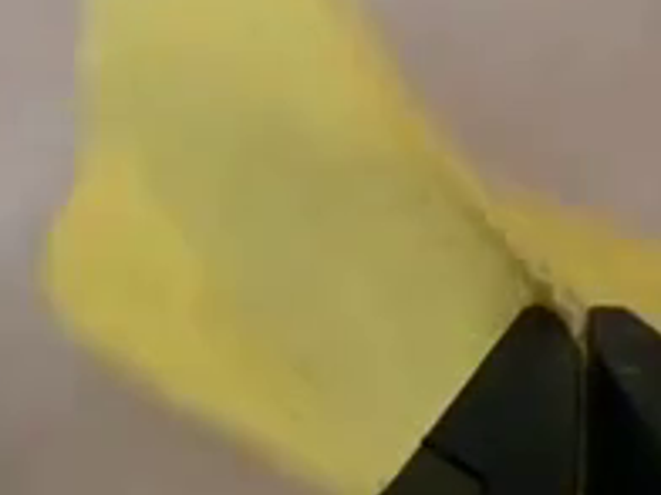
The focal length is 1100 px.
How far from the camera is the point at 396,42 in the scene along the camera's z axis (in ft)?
0.98

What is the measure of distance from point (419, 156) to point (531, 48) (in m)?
0.04

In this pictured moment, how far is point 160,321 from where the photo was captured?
29.6 cm

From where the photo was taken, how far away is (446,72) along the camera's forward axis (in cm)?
29.9

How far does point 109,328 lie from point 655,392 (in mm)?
230

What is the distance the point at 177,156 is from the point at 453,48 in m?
0.08

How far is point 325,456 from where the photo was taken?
0.29 metres

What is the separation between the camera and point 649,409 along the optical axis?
7.8 centimetres

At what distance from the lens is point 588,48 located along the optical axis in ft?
0.98

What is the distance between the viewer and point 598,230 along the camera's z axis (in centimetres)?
29.8

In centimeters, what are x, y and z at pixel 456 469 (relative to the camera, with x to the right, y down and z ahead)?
(0.8, 1.4, 7.1)

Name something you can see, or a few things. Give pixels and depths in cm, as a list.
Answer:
- yellow towel (504, 274): 29.6 cm

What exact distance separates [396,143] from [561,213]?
0.05 meters

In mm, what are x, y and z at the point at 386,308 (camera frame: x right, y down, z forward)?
(16, 16, 295)

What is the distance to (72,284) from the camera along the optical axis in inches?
11.66
